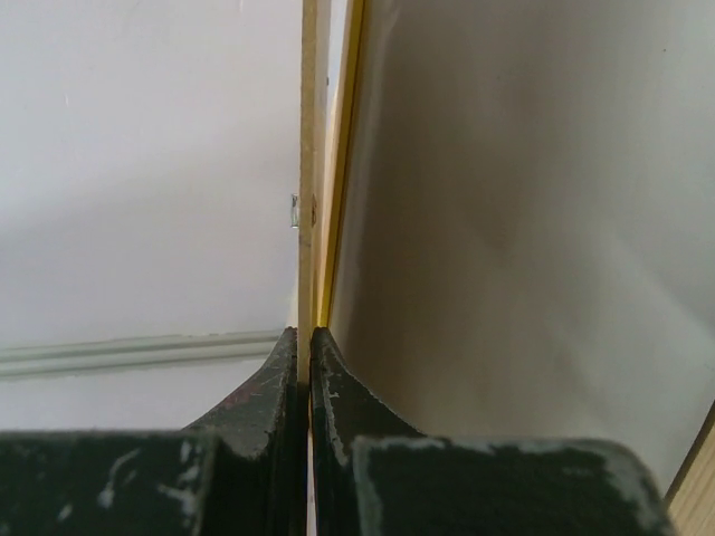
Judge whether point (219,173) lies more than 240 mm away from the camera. Yes.
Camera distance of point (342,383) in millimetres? Around 99 mm.
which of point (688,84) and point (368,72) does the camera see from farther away Point (368,72).
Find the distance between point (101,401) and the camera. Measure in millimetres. Around 588 mm.
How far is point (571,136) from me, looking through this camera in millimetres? Around 190 mm.
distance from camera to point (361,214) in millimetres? Around 395 mm.
